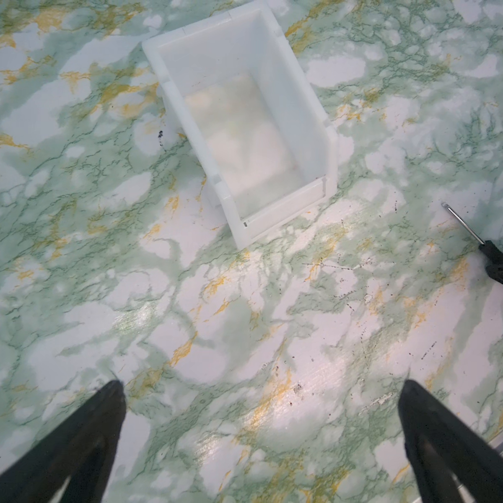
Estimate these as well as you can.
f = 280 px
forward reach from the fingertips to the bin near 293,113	0.244 m
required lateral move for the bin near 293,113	right
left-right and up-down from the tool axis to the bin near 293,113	right by 0.039 m and up by 0.061 m
